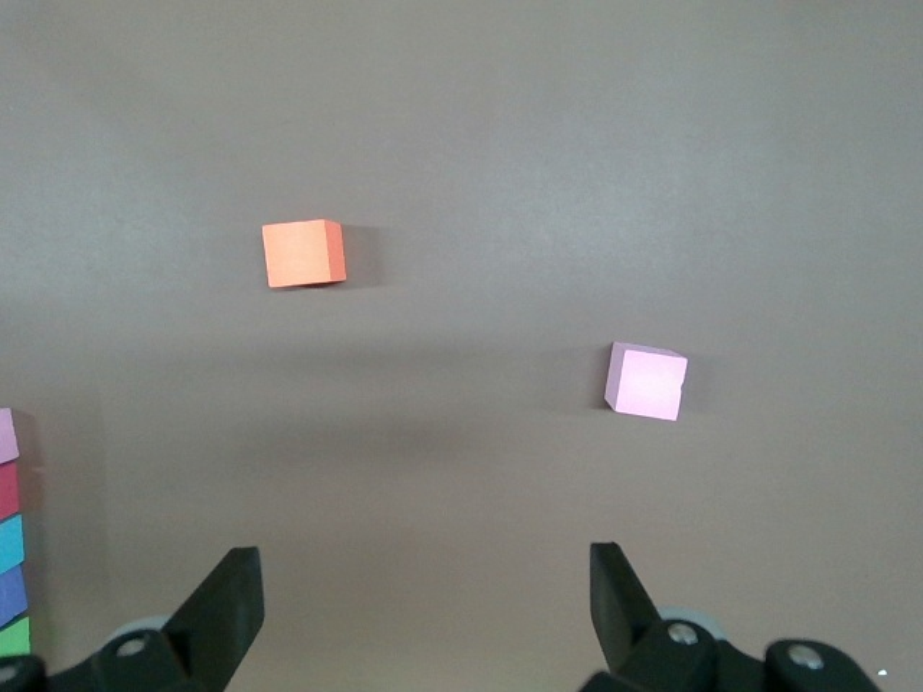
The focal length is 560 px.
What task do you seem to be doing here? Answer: Picking up or arranging coloured blocks
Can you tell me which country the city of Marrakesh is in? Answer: Marrakesh is in Morocco.
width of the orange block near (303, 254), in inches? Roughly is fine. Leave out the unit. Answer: 3
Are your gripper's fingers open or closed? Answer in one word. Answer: Open
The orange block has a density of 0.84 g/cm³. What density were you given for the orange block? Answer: 0.84 g/cm³
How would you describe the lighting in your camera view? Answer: The lighting is soft and somewhat dim, with faint shadows beside the blocks.
